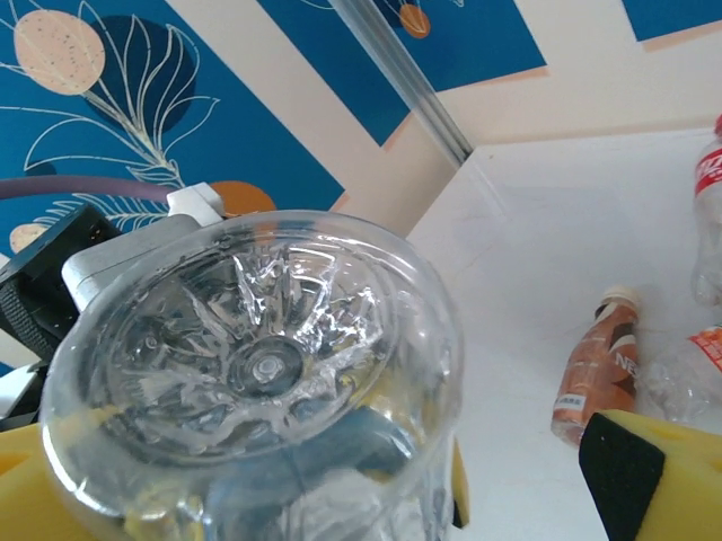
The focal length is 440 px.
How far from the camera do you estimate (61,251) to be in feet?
0.616

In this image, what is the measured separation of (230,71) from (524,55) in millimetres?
437

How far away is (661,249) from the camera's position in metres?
0.466

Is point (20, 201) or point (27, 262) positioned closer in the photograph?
point (27, 262)

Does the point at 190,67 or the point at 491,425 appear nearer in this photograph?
the point at 491,425

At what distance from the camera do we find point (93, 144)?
0.613 metres

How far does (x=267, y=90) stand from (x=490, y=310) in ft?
1.602

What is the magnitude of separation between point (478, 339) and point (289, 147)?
17.43 inches

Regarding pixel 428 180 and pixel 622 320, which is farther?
pixel 428 180

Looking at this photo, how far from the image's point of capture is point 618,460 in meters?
0.082

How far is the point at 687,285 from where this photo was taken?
16.73 inches

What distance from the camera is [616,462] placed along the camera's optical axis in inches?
3.24

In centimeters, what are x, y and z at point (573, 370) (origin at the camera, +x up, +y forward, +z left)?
(-8.7, 38.5, -18.8)

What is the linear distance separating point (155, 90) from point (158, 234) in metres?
0.608

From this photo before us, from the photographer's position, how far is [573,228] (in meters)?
0.565

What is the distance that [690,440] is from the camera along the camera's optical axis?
7.5 centimetres

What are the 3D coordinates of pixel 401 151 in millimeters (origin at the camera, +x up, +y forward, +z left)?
(230, 857, -82)

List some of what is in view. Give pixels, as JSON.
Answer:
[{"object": "bottle", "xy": [260, 366]}]
